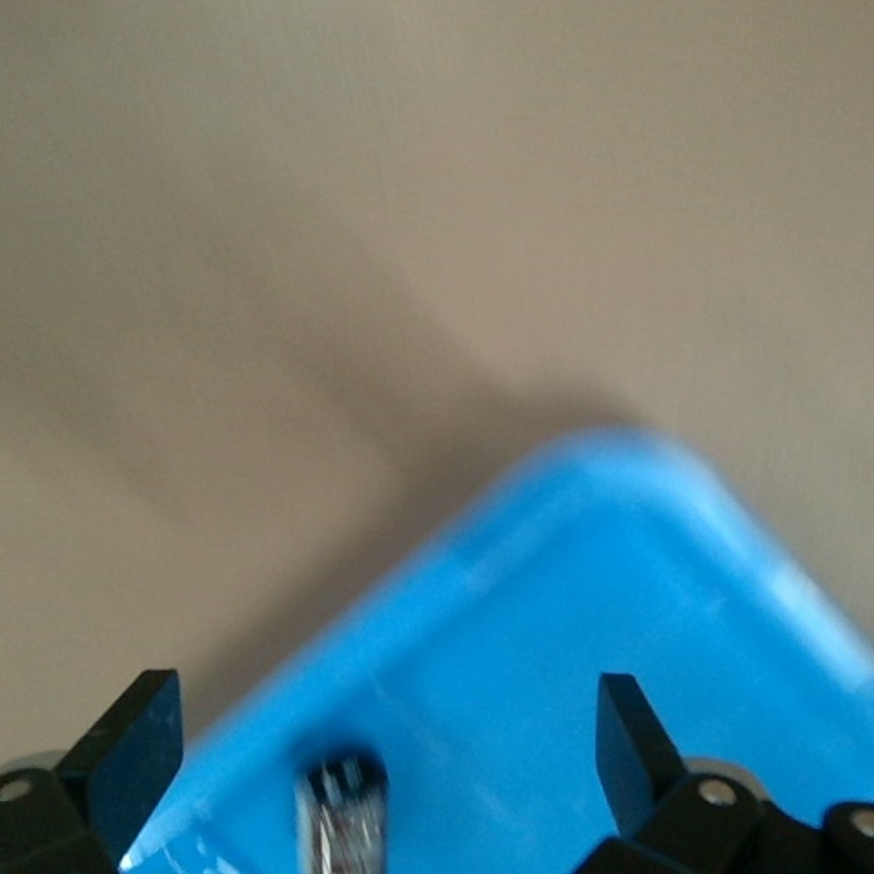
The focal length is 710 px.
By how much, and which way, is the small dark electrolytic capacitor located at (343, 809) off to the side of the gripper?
1.8 cm left
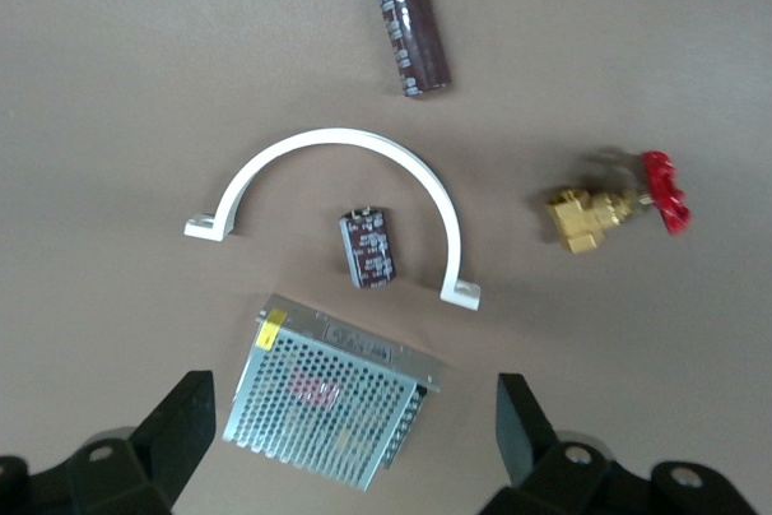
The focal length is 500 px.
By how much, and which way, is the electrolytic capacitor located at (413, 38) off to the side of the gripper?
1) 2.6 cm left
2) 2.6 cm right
2
